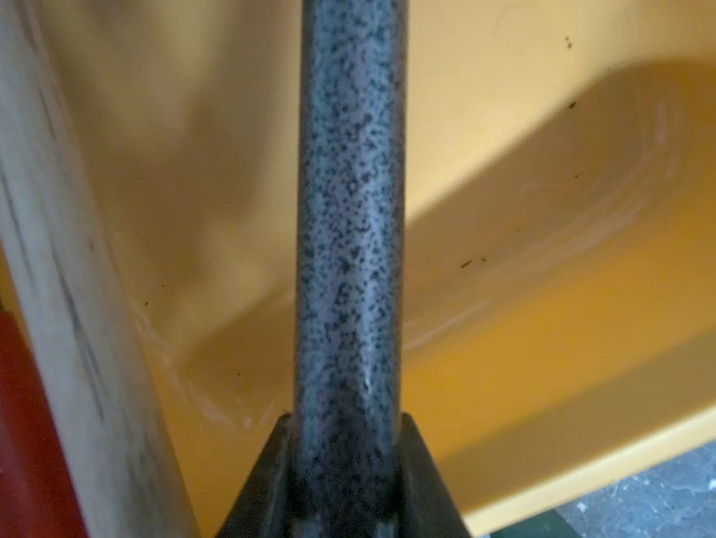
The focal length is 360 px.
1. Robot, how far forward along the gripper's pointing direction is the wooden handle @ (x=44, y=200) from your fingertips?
14mm
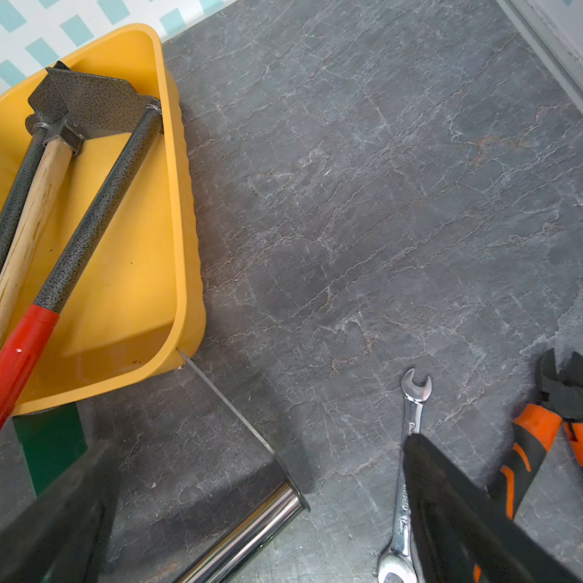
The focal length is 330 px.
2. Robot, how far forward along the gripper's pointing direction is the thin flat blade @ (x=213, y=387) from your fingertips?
157mm
